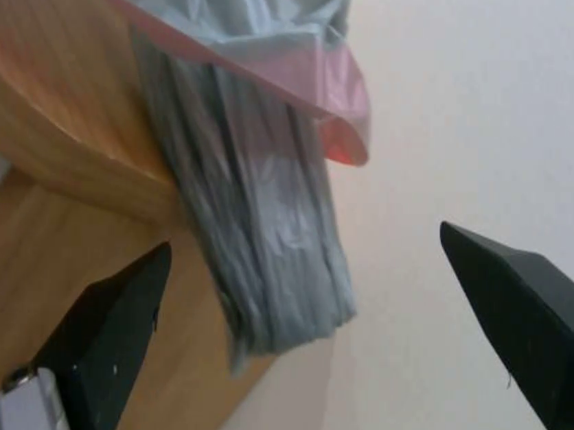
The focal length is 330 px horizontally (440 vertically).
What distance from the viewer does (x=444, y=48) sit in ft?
1.19

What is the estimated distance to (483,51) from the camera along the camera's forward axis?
349 millimetres

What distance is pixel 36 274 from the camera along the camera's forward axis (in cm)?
9.8

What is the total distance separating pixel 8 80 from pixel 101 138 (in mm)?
23

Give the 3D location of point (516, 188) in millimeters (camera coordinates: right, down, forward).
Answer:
(220, -19, 320)

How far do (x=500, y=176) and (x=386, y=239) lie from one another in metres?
0.12

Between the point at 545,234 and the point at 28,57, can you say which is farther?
the point at 545,234

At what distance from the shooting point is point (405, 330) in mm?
337

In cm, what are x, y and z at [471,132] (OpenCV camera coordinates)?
(18.8, -6.4, 34.2)

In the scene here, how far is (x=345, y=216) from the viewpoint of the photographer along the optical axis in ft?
1.23

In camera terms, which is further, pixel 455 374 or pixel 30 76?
pixel 455 374

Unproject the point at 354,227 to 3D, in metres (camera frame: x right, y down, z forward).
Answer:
(0.074, 0.010, 0.370)

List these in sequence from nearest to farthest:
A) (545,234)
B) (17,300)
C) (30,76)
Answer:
1. (30,76)
2. (17,300)
3. (545,234)

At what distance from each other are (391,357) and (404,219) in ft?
0.35

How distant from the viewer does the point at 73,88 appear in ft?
0.30

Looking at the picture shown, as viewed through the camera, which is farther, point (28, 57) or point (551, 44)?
point (551, 44)

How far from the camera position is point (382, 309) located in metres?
0.35

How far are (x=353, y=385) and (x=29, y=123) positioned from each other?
1.100ft

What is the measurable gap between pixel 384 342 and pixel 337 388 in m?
0.06

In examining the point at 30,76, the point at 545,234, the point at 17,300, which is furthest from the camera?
the point at 545,234

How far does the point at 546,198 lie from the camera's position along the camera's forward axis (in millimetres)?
311

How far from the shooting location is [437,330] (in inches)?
12.87

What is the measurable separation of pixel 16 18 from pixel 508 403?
1.249 feet
